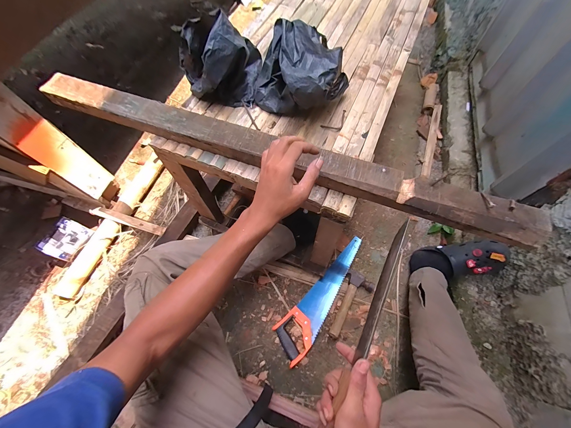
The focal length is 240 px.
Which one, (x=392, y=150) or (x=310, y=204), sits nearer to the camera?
(x=310, y=204)

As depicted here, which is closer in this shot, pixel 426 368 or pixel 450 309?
pixel 426 368

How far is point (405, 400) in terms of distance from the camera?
18.24 inches

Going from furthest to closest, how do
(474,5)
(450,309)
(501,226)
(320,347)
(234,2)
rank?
(234,2) → (474,5) → (320,347) → (450,309) → (501,226)

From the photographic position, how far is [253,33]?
0.702 metres

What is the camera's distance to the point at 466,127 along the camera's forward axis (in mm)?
1018

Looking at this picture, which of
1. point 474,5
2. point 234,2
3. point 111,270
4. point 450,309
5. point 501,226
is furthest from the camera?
point 234,2

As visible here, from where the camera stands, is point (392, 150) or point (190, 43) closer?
point (190, 43)

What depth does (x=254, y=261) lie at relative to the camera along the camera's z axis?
0.639 meters

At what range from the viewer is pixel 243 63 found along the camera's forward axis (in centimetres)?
52.4

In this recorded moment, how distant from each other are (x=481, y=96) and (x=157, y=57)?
159.4 centimetres

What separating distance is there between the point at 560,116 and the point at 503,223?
0.500 meters

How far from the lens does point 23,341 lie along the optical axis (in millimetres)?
771

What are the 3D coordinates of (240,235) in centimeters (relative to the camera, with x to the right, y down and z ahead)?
(-6.7, 3.2, 35.2)

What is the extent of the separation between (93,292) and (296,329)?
27.56 inches

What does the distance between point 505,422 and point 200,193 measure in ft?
2.579

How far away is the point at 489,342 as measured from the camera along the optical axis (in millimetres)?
656

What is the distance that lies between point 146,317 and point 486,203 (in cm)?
54.6

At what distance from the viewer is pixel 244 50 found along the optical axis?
19.70 inches

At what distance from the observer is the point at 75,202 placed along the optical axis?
2.949 feet

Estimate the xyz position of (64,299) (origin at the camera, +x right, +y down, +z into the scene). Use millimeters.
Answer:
(-757, 293, 819)

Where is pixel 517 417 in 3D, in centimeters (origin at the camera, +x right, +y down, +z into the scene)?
(56.2, 49.4, 58.0)

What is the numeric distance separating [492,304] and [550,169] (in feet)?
1.300
